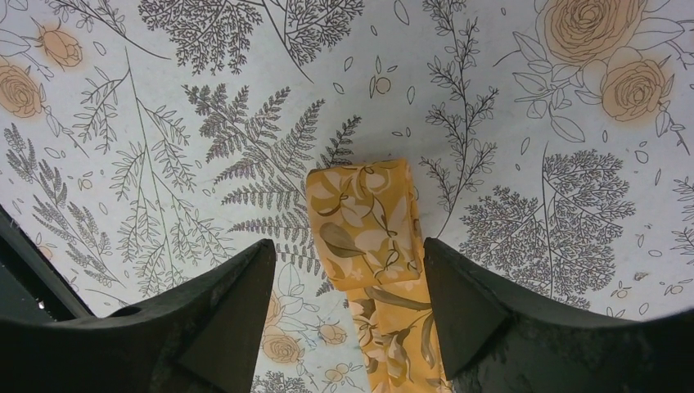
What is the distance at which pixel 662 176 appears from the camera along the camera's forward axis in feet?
0.58

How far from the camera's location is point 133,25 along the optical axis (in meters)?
0.17

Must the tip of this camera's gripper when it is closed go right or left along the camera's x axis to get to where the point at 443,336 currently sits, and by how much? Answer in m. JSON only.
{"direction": "right", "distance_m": 0.032}

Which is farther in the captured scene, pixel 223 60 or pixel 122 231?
pixel 122 231

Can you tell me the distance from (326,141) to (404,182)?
0.170ft

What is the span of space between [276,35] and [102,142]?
11.6 cm

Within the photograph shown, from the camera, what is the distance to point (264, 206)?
0.20m

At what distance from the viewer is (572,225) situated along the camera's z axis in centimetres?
19.0

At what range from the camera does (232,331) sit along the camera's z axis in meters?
0.10

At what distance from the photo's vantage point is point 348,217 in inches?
6.08

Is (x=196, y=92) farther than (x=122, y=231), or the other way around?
(x=122, y=231)

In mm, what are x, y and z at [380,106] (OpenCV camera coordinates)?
(15, -46, 174)

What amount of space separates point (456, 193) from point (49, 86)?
8.71 inches

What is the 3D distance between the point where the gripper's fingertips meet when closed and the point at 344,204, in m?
0.02

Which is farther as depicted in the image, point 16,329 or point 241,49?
point 241,49

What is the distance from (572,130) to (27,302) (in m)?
0.36

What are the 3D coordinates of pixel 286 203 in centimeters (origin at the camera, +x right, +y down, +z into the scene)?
(-3.6, 0.2, 19.9)

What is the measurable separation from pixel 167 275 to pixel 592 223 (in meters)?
0.25

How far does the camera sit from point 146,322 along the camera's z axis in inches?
2.41

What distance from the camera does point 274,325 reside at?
0.778ft

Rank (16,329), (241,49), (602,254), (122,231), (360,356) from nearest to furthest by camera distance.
(16,329) < (241,49) < (602,254) < (122,231) < (360,356)

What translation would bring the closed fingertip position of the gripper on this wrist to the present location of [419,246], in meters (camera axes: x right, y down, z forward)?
(0.039, 0.007, 0.045)

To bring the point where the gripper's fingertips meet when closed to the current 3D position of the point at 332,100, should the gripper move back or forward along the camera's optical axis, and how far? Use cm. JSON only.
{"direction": "forward", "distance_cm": 2.5}

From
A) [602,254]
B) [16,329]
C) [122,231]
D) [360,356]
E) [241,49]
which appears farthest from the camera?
[360,356]

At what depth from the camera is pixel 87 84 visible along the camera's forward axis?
18.1 cm

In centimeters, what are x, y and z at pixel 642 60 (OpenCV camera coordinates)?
(13.0, -6.2, 15.6)

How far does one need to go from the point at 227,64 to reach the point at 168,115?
4.4 cm
